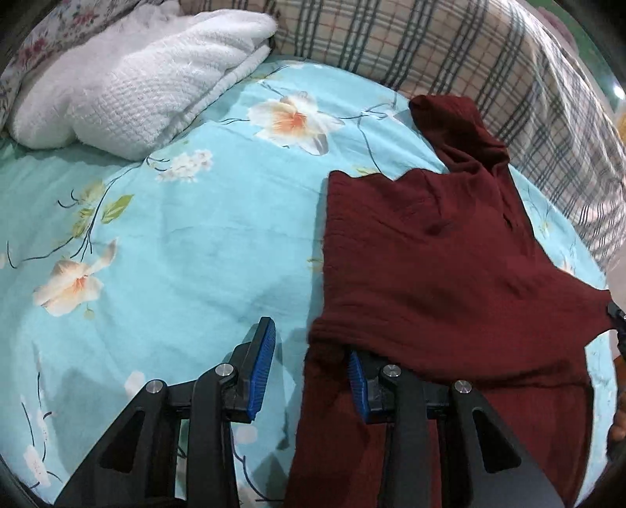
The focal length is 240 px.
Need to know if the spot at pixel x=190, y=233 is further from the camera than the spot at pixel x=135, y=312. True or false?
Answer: true
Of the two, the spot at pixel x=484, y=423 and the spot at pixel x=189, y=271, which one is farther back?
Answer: the spot at pixel x=189, y=271
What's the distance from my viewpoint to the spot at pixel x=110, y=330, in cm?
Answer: 10.2 cm
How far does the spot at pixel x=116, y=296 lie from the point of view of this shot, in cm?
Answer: 11.2 cm
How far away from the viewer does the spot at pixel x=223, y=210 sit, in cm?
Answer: 16.0 cm
